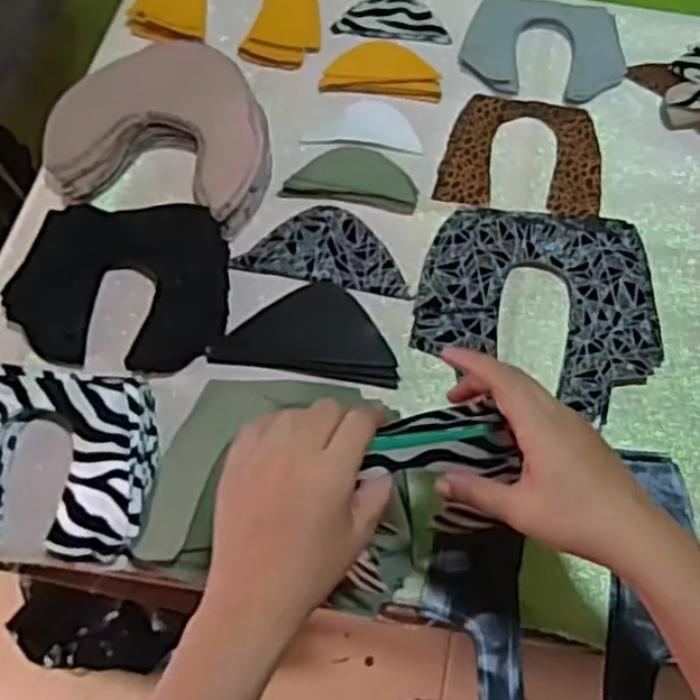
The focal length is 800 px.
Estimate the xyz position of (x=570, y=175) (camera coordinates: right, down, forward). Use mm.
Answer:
(200, -159, 692)

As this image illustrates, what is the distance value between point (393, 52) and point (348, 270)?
231 millimetres

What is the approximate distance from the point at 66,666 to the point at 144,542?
77.6 centimetres

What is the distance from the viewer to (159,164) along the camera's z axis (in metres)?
0.74

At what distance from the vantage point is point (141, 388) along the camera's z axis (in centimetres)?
65.3

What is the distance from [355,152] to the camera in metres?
0.70

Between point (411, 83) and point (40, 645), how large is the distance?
96.7cm

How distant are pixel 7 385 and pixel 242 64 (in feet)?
1.14

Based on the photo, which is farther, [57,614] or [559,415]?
[57,614]

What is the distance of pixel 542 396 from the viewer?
42.6 centimetres

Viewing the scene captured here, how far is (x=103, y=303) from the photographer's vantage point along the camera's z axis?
69.0 centimetres

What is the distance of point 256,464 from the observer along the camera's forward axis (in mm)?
432

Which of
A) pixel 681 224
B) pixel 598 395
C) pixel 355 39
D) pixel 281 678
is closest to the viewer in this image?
pixel 598 395

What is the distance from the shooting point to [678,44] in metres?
0.73

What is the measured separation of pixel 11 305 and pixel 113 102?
19.2 centimetres

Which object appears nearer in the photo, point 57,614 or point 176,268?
point 176,268

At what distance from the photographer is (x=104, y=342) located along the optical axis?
2.224 feet

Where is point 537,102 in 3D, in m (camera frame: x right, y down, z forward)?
(0.178, -0.235, 0.724)

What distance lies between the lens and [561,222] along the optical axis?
65.9 centimetres

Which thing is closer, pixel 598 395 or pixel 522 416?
pixel 522 416

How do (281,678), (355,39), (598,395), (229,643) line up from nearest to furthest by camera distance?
1. (229,643)
2. (598,395)
3. (355,39)
4. (281,678)

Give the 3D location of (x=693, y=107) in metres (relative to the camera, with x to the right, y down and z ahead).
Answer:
(0.309, -0.219, 0.666)

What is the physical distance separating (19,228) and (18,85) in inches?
7.68
